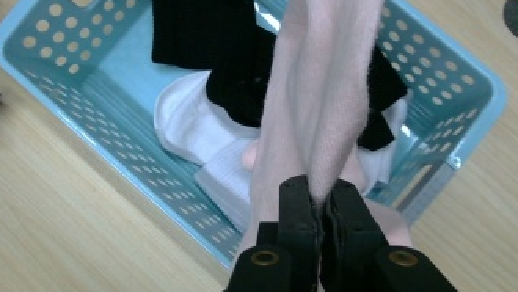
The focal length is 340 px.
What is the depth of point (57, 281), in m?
0.31
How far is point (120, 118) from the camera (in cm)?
30.7
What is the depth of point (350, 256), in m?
0.08
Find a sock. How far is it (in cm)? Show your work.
Position in the image: (193, 126)
Endpoints: (168, 88), (219, 149)
Apparent size = sqrt((219 - 168)^2 + (149 - 88)^2) = 80 px
True size: about 6.9 cm
Depth = focal length * true size / apparent size = 340 * 6.9 / 80 = 29.3 cm
